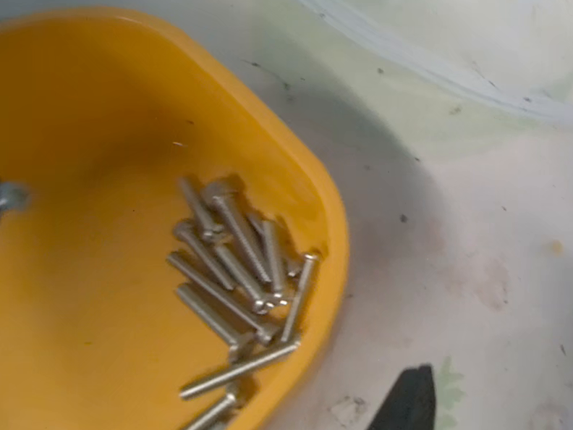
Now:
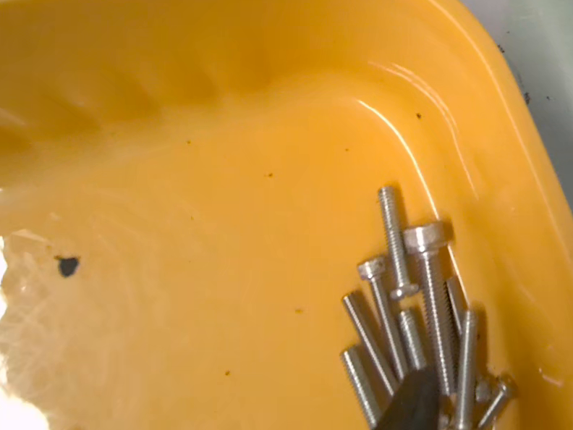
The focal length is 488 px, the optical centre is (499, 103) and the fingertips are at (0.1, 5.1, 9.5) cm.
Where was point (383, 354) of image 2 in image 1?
[209, 278]
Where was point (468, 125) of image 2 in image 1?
[221, 112]
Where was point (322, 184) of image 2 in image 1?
[129, 195]
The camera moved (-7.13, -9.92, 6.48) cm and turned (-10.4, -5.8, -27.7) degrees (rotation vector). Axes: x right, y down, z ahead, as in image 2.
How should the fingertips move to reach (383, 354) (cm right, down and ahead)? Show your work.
In image 1: (209, 278)
Lens distortion: small
With the camera's turn undone = (209, 278) rotated by (10.4, 5.8, 27.7) degrees = (253, 50)
Shift in y = 50 - 354 = -304 px
Pixels from centre = 50 - 103 = -53 px
Depth = (focal length · move down - pixels from centre · move ahead) / shift = (488 · (-9.92) - (-53) · 6.48) / (-304) = (-4840.96 - (-343.44)) / (-304) = -4497.52 / (-304) = 14.8 cm
Right of the camera ≈ -3.5 cm
Down from the camera ≈ 7.1 cm
From the fingertips = (right, down, depth) - fingertips = (-3.5, 7.1, 14.8) - (0.1, 5.1, 9.5) = (-3.6, 2.0, 5.3) cm
Would closing now pinch that exact spot? no
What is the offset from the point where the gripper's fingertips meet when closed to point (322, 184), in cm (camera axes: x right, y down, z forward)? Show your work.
In image 1: (129, 195)
Lens distortion: small
With the camera's turn undone = (129, 195) rotated by (10.4, 5.8, 27.7) degrees = (216, -55)
Shift in y = -55 - 184 = -239 px
Pixels from centre = -55 - 103 = -158 px
Depth = (focal length · move down - pixels from centre · move ahead) / shift = (488 · (-9.92) - (-158) · 6.48) / (-239) = (-4840.96 - (-1023.84)) / (-239) = -3817.12 / (-239) = 16.0 cm
Right of the camera ≈ -5.8 cm
Down from the camera ≈ 2.5 cm
From the fingertips = (right, down, depth) - fingertips = (-5.8, 2.5, 16.0) - (0.1, 5.1, 9.5) = (-5.9, -2.6, 6.5) cm
Would closing now pinch that exact spot? no
